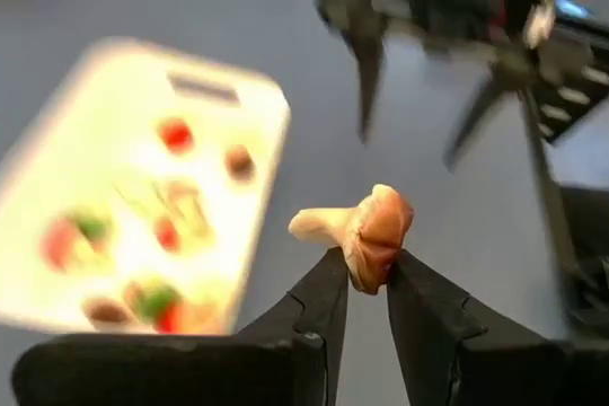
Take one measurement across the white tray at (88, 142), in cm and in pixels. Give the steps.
Physical size ≈ 20.8 cm
Edge pixels: (2, 164), (259, 233)
Apparent size = √((259 - 2)² + (233 - 164)²) = 266 px
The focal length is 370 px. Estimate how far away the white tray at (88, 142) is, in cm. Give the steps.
Depth = focal length · physical size / apparent size = 370 · 20.8 / 266 = 28.9 cm
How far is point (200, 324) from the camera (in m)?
0.241
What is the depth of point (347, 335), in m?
0.278
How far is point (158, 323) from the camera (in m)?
0.235
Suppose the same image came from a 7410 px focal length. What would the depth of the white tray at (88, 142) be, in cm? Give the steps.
Depth = focal length · physical size / apparent size = 7410 · 20.8 / 266 = 579.4 cm
